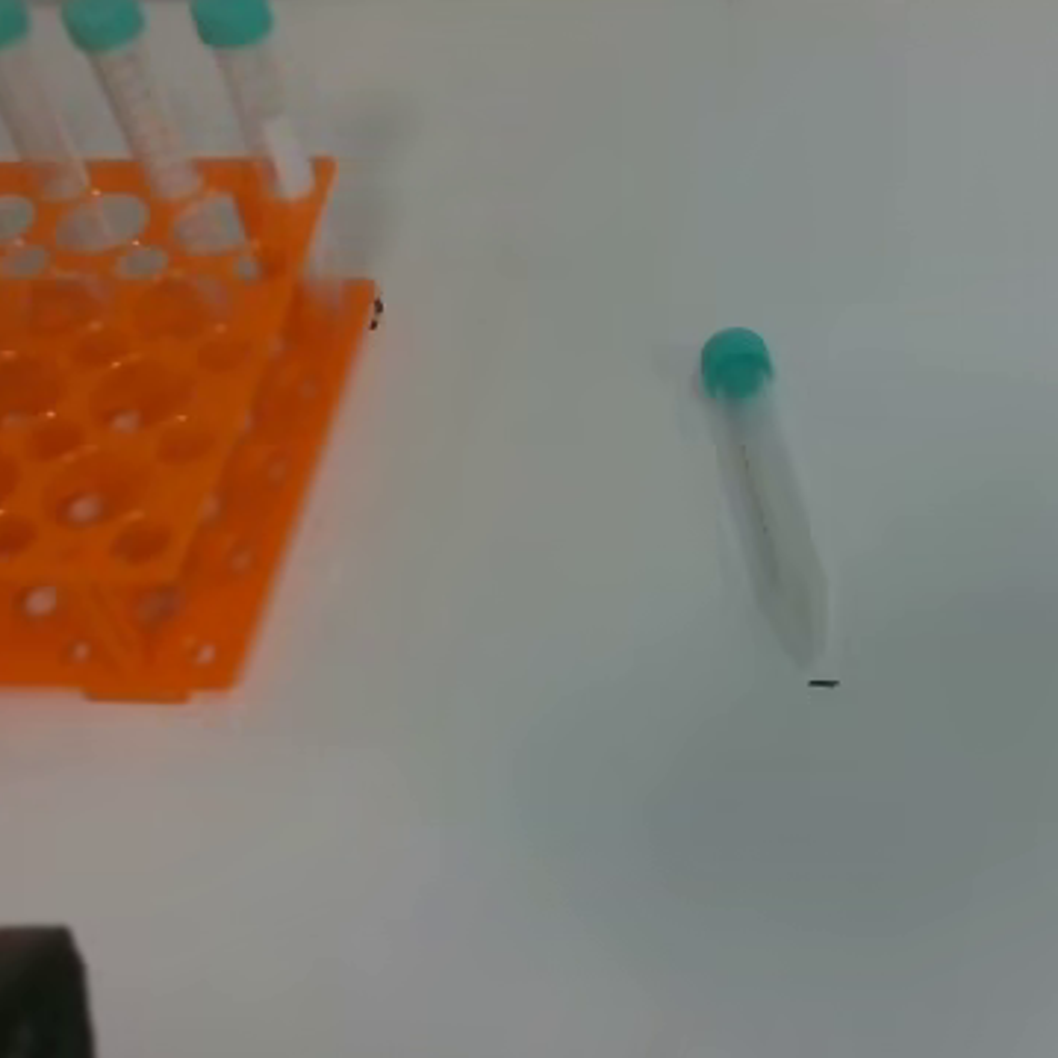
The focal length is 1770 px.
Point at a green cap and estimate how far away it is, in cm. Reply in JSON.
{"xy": [228, 4], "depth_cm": 50.2}
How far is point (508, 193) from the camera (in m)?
0.62
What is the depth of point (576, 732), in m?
0.46
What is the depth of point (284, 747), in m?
0.47
